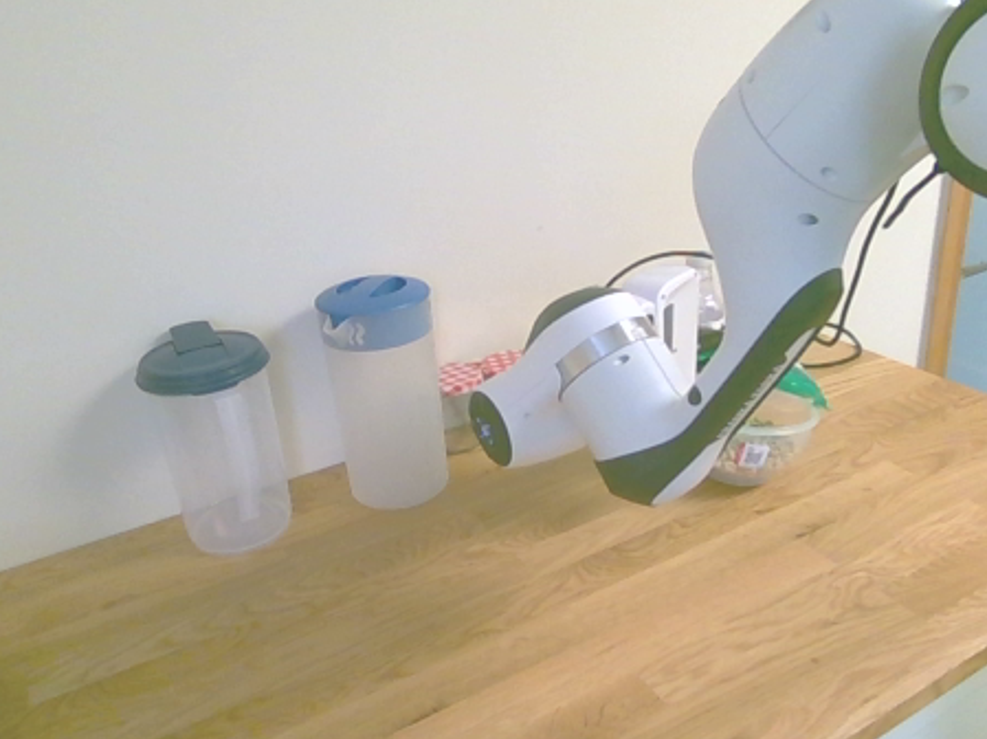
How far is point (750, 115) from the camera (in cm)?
48.3
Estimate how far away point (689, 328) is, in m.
0.844
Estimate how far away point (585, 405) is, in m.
0.673
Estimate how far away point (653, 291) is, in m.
0.797
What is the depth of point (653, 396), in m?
0.651
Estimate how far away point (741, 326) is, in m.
0.551
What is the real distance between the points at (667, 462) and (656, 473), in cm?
1.3
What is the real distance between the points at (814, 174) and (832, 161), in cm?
1.2
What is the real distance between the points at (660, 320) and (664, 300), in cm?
1.8
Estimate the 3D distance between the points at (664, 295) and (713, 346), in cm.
12.3
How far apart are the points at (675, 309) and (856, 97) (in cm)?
39.2
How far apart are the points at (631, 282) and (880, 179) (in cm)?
35.6
